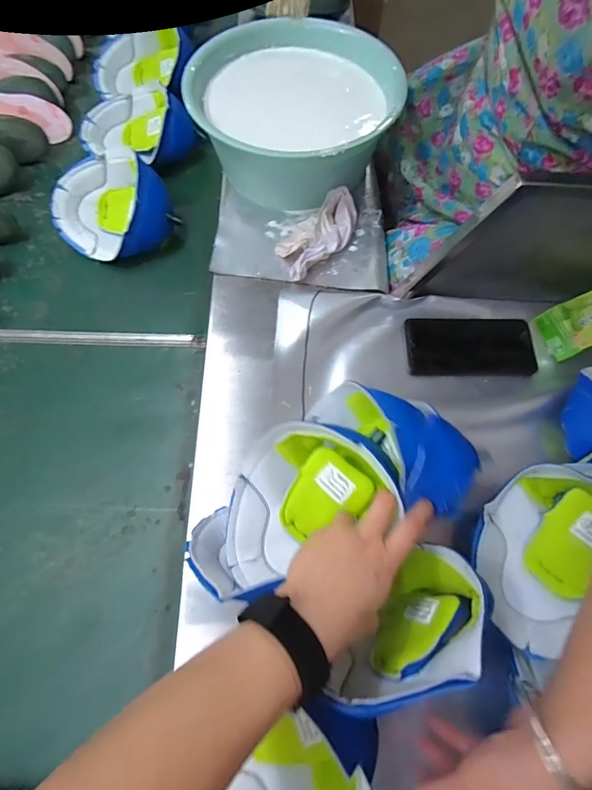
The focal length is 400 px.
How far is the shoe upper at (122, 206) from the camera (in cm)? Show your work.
Edges: (54, 226), (166, 187)
Real span ~ 17.9 cm
Apparent span = sqrt((166 - 54)**2 + (226 - 187)**2) = 119 px
Depth = focal length * real span / apparent span = 400 * 17.9 / 119 = 60.2 cm
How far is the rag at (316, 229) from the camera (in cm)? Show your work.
Edges: (289, 272), (356, 207)
Real span ~ 13.8 cm
Apparent span = sqrt((356 - 289)**2 + (272 - 207)**2) = 93 px
Depth = focal length * real span / apparent span = 400 * 13.8 / 93 = 59.4 cm
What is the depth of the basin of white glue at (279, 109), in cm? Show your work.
Edges: (181, 95), (407, 95)
Real span ~ 35.2 cm
Apparent span = 407 - 181 = 226 px
Depth = focal length * real span / apparent span = 400 * 35.2 / 226 = 62.3 cm
